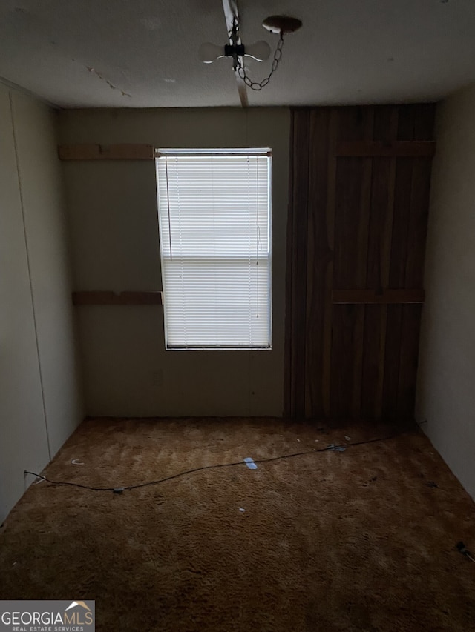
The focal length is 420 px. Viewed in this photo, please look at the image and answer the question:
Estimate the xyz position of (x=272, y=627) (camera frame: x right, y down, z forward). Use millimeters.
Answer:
(147, 1300, 1733)

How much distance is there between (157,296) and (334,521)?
2039mm

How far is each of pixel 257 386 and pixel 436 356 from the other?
141 cm

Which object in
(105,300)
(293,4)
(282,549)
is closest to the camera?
(293,4)

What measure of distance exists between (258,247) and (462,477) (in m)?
2.12

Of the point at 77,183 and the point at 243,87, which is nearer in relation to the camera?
the point at 243,87

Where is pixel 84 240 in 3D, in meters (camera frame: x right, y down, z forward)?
(-1.21, -0.60, 3.32)

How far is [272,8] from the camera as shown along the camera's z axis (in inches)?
62.8

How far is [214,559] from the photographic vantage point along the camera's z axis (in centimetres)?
208

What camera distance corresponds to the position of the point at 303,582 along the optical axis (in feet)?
6.39

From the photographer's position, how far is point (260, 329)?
3463 millimetres

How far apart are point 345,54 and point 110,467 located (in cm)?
286

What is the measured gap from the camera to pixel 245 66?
7.29ft

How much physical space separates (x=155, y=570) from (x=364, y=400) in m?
2.15

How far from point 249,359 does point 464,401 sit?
1592 millimetres

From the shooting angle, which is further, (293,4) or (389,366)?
(389,366)

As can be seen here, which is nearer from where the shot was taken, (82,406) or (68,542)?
(68,542)

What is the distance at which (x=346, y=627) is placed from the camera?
1.73 m

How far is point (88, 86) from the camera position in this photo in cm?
254

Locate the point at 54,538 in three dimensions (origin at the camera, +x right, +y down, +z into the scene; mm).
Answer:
(-984, 1197, 2240)

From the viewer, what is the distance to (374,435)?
3.27 metres

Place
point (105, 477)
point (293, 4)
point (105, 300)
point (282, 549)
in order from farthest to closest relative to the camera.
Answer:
point (105, 300) > point (105, 477) > point (282, 549) > point (293, 4)

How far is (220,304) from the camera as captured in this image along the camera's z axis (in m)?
3.42
